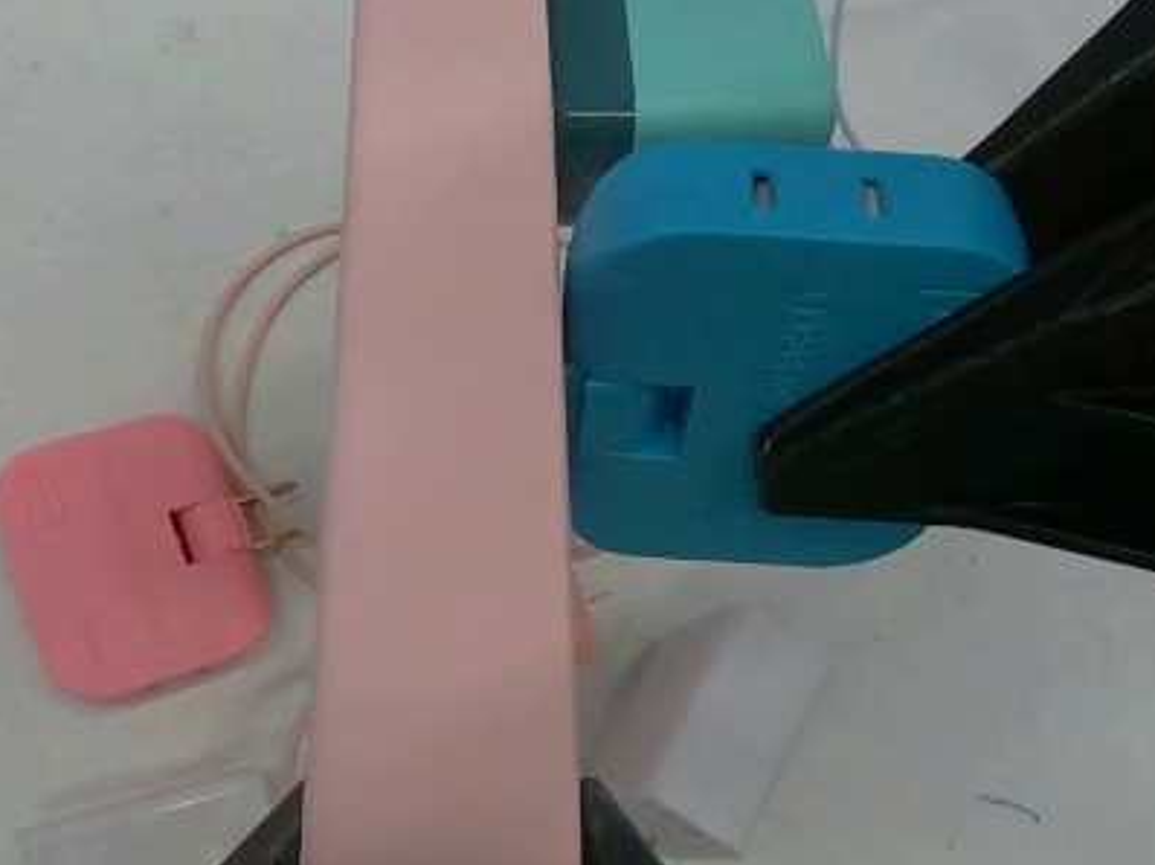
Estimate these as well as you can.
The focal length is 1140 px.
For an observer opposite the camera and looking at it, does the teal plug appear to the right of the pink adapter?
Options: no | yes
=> no
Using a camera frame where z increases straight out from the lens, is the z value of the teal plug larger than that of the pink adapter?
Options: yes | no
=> no
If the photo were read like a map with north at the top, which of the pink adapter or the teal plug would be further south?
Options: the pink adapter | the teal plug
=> the pink adapter
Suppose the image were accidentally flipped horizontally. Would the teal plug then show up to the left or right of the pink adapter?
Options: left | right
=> left
